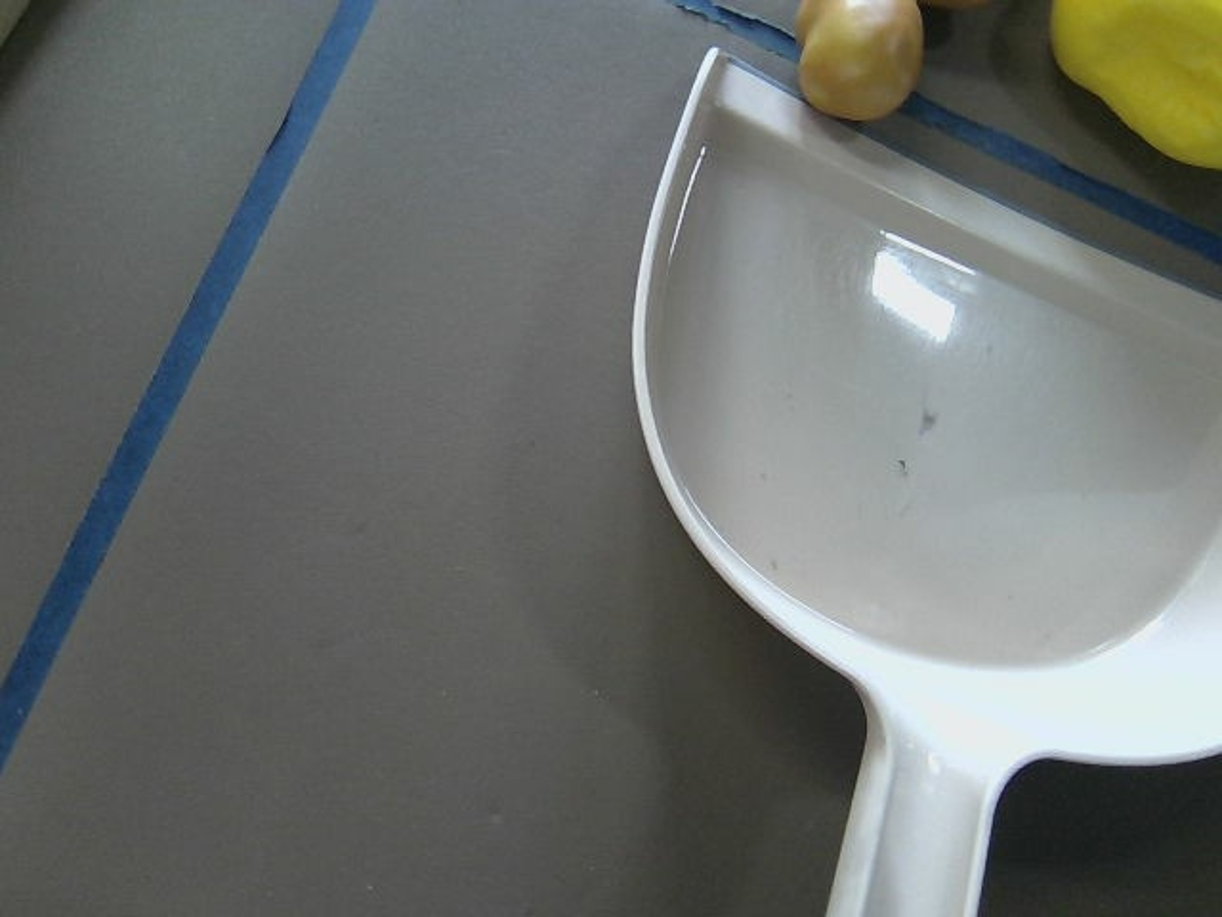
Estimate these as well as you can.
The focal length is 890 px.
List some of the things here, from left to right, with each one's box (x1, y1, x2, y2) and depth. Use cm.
blue tape: [0, 0, 376, 772], 25.3 cm
white plastic dustpan: [634, 52, 1222, 917], 28.3 cm
blue tape: [666, 0, 1222, 264], 29.8 cm
yellow object: [794, 0, 922, 120], 26.7 cm
yellow object: [1052, 0, 1222, 168], 27.3 cm

